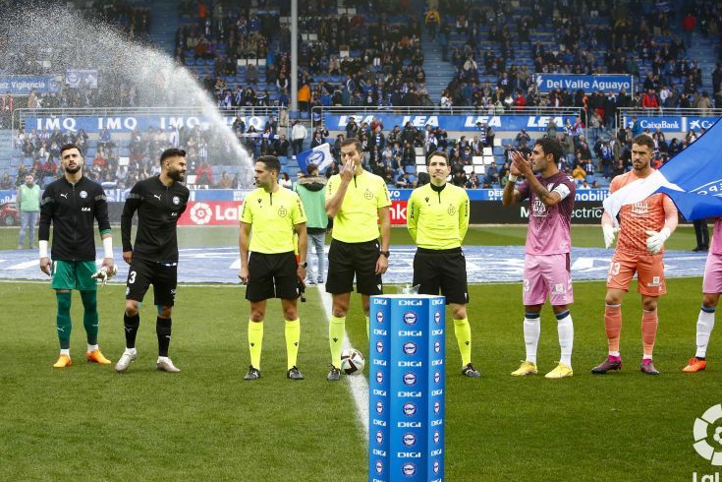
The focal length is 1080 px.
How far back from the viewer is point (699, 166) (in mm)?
10056

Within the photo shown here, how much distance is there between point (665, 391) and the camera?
929 centimetres

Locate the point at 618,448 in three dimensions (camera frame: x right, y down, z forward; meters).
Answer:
(1.75, 1.40, 7.32)

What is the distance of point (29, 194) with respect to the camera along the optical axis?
2683cm

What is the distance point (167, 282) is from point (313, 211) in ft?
24.4

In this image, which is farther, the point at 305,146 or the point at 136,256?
the point at 305,146

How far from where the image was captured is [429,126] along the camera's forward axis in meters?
40.8

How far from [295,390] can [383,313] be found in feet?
12.1

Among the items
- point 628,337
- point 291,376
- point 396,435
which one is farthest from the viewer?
point 628,337

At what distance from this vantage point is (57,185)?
1095 centimetres

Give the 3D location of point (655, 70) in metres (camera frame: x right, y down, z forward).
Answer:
(12.69, -7.34, 46.45)

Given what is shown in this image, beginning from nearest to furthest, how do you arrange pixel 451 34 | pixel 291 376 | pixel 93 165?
pixel 291 376
pixel 93 165
pixel 451 34

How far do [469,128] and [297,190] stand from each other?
2408 cm

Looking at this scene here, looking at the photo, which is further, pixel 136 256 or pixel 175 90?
pixel 175 90

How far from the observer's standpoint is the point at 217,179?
3760cm

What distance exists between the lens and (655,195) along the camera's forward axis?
1015 cm

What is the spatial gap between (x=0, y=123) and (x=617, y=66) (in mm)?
25263

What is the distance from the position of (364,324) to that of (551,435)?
5.71 meters

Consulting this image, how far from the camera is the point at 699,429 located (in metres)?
7.72

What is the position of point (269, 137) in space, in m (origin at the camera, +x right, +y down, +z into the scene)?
(-3.32, -3.77, 39.14)

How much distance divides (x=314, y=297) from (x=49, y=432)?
883 cm

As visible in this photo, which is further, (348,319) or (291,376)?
(348,319)

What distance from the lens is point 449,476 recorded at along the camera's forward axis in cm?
663
